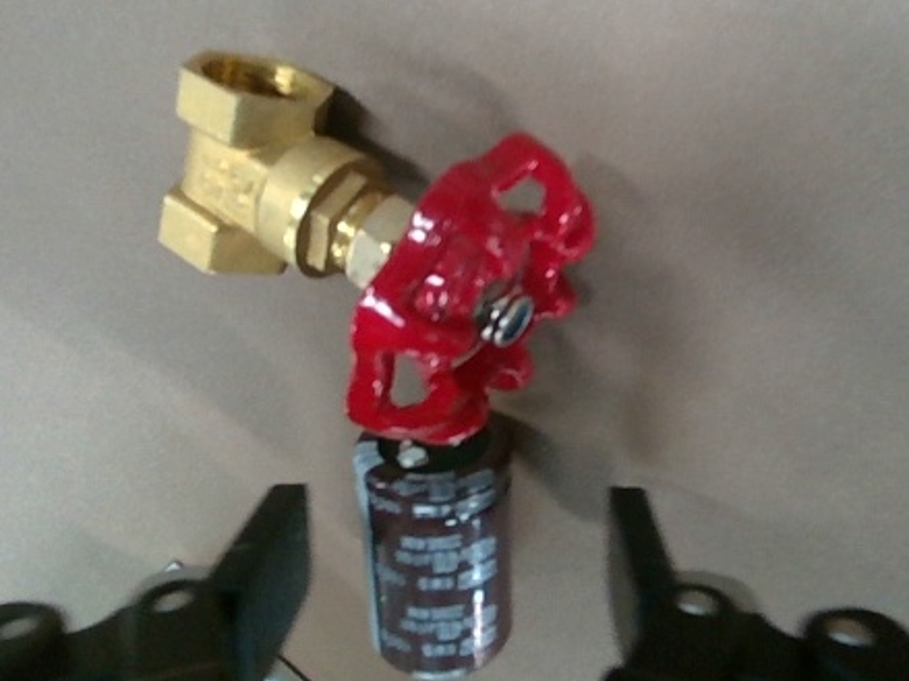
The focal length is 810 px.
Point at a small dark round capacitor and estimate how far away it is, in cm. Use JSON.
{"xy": [440, 574], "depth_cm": 14.6}
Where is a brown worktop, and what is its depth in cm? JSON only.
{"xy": [872, 54], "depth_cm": 12.3}
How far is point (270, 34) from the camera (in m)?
0.149
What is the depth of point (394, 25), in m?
0.141
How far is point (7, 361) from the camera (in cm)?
19.9
